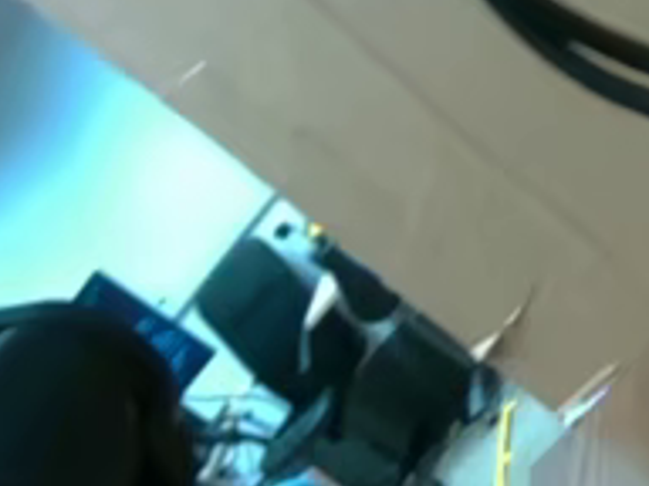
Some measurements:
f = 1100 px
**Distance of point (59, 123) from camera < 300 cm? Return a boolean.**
false

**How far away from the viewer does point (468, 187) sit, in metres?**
Approximately 0.961 m.

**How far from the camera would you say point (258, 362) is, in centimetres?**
About 446.2 cm.

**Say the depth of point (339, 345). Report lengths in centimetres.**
I'd say 445.9 cm.

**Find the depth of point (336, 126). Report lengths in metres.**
Depth: 0.966 m.

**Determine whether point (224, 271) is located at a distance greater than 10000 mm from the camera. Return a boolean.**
false

